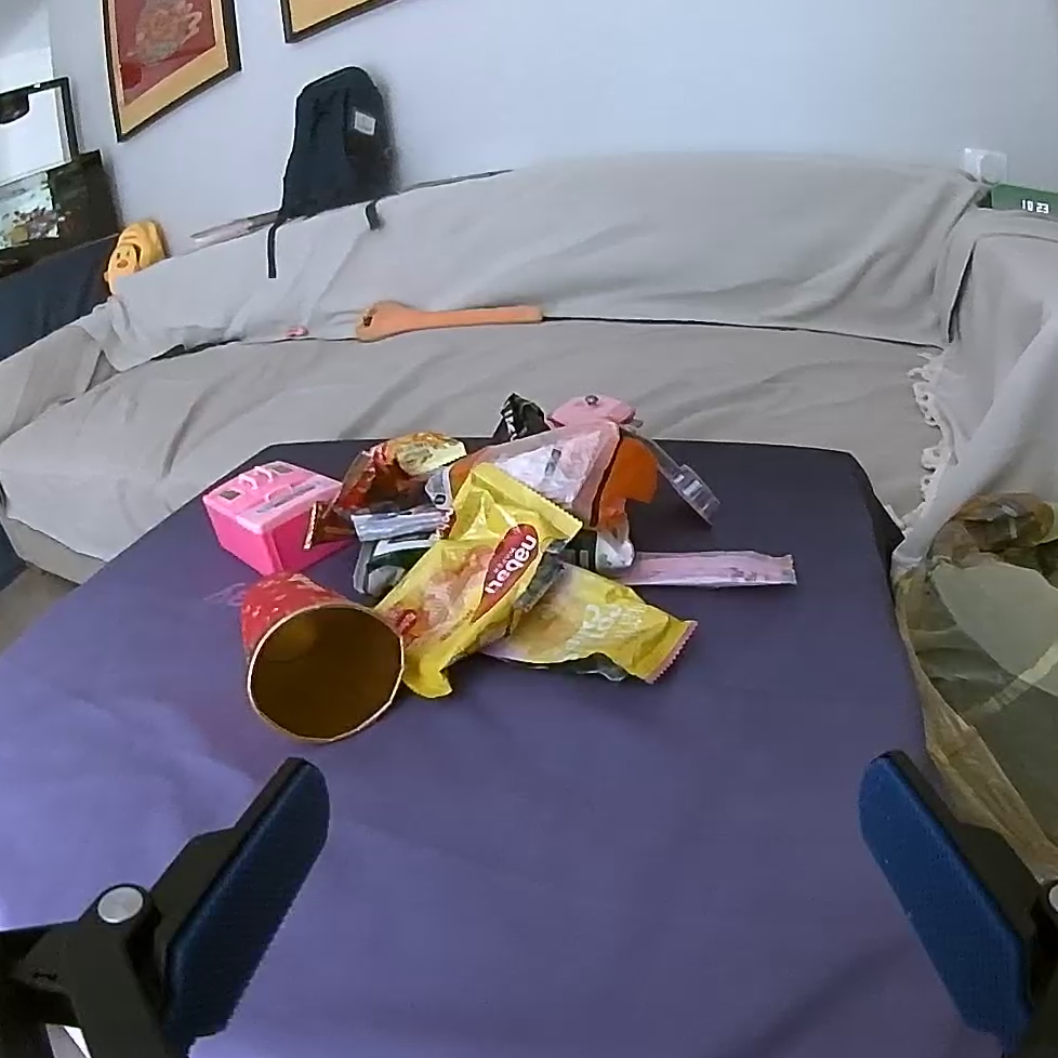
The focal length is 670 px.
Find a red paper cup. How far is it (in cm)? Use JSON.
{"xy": [320, 663], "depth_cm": 29.9}
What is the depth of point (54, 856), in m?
0.22
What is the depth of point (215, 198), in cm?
149.4
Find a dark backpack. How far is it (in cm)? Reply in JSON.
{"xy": [330, 144], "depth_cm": 116.9}
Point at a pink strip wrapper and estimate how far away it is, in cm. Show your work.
Pixel: (712, 570)
Edge pixels: (629, 570), (794, 570)
Size in pixels = 794 - 629 = 165 px
Real size ≈ 9.4 cm
Depth = focal length · real size / size in pixels = 670 · 9.4 / 165 = 38.2 cm
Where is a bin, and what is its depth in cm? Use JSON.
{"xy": [1042, 652], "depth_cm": 28.6}
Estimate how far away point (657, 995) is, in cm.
18.1
